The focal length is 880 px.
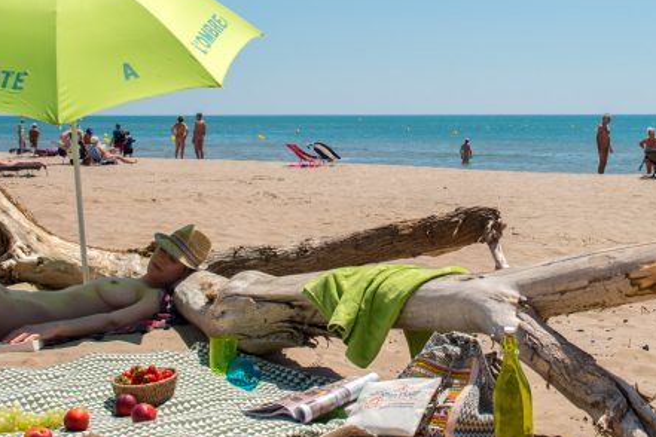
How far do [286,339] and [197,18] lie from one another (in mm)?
2057

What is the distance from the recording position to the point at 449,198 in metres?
15.9

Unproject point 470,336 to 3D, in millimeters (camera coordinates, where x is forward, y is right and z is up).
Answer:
(4414, 718, -584)

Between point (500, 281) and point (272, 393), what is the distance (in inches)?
54.7

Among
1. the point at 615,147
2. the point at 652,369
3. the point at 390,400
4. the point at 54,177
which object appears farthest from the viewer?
the point at 615,147

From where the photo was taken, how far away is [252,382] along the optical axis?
4992 millimetres

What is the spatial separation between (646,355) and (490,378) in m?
1.91

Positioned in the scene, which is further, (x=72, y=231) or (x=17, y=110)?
(x=72, y=231)

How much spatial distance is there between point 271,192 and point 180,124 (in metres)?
13.3

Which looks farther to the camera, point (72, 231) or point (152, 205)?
point (152, 205)

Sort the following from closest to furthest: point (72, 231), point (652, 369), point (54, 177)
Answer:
point (652, 369), point (72, 231), point (54, 177)

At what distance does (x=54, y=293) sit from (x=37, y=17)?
181 centimetres

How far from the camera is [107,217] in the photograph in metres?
12.1

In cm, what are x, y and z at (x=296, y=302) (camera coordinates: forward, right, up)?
(512, -16, -47)

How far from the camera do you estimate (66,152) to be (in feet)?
92.7

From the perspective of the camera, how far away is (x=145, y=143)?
6797 centimetres

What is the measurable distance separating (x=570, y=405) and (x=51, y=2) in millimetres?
3705

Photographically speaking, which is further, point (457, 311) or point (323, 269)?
point (323, 269)

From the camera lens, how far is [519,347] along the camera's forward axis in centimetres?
397

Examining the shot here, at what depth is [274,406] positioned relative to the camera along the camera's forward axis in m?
4.39

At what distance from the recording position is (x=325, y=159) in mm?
27738

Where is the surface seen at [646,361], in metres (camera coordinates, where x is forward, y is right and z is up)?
(5.46, 2.00, -0.91)

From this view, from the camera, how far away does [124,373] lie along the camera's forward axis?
4.69m
